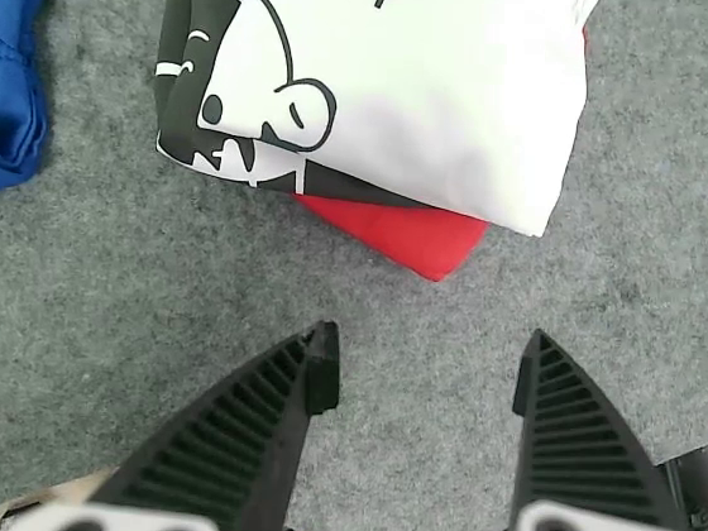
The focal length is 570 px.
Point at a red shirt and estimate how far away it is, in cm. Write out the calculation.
Pixel: (395, 231)
Opposite edges: (314, 212), (469, 253)
Size in pixels = sqrt((469 - 314)^2 + (253 - 212)^2) = 160 px
Actual size ≈ 7.3 cm
Depth = focal length * actual size / size in pixels = 570 * 7.3 / 160 = 26.0 cm
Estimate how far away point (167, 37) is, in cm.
23.7
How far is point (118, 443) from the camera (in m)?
0.25
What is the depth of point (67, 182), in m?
0.25
